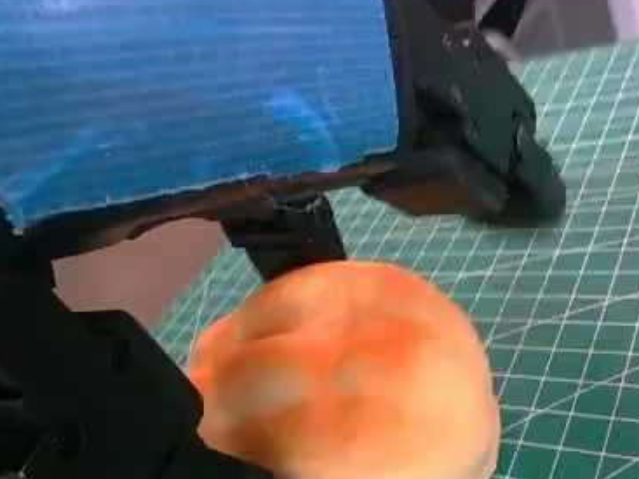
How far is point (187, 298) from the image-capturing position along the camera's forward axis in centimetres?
28.2

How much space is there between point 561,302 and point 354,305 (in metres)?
0.077

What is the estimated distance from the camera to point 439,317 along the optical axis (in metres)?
0.136

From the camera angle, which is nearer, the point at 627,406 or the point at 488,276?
the point at 627,406

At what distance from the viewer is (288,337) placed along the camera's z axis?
0.426 feet

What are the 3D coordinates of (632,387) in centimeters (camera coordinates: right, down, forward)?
(7.2, 3.4, 14.9)

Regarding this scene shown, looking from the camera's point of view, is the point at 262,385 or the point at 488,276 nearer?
the point at 262,385

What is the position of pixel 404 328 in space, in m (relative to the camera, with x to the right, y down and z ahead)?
(0.017, 0.017, 0.133)

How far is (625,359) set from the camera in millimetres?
157

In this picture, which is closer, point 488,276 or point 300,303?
point 300,303

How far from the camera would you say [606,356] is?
160mm

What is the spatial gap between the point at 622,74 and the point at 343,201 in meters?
0.123

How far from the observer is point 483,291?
0.201 metres

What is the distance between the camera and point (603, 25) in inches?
58.25

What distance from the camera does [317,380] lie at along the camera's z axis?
12.5cm

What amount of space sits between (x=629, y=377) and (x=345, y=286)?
73 mm

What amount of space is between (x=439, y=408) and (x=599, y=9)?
1556mm
